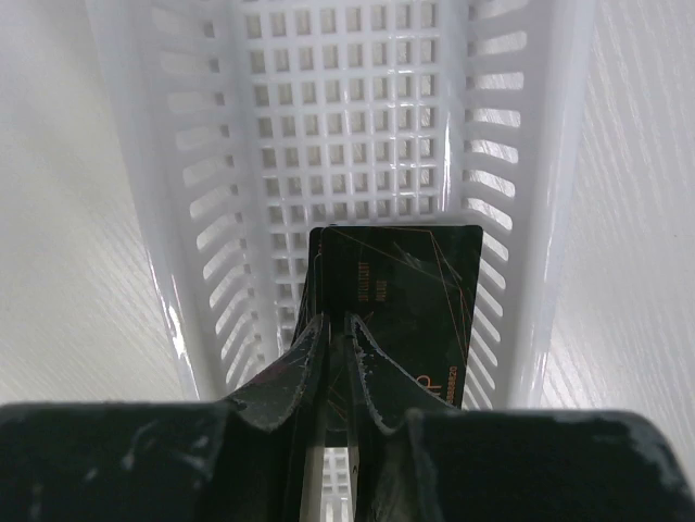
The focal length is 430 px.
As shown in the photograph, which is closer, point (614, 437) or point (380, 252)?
point (614, 437)

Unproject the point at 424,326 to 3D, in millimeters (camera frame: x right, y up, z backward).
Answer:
(28, -23, -156)

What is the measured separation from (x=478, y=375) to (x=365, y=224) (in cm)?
8.2

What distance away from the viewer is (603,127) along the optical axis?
139 mm

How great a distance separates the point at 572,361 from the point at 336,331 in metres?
0.100

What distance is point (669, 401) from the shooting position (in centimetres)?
18.4

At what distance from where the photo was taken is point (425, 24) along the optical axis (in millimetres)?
126

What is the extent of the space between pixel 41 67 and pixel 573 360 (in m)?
0.216

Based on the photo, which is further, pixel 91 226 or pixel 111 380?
pixel 111 380

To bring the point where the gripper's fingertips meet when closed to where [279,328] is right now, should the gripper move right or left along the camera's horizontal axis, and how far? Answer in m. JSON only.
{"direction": "left", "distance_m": 0.023}

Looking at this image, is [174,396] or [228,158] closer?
[228,158]

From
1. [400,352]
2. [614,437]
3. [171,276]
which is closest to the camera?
[614,437]

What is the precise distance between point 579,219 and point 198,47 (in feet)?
0.455

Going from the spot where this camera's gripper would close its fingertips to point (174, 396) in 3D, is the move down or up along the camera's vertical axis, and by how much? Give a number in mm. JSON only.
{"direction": "down", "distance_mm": 34}

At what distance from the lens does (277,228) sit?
150 millimetres

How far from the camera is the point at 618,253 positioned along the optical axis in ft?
0.513

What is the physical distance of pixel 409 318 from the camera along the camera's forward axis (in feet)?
0.508

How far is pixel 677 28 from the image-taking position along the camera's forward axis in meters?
0.128

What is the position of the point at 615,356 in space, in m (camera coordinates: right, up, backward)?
(0.110, -0.038, -0.174)

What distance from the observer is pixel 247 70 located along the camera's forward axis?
13.0cm

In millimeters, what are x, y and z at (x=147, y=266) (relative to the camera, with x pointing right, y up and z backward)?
(-72, -1, -153)

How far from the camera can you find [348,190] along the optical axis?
145 mm

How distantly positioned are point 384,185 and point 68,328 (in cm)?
13.2

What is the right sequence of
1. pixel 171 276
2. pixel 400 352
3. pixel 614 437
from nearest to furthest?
pixel 614 437 → pixel 171 276 → pixel 400 352

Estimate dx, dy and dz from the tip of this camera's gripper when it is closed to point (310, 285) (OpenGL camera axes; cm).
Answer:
(-1.0, 1.3, -0.5)

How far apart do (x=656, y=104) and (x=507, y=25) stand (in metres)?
0.057

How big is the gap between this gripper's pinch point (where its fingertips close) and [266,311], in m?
0.030
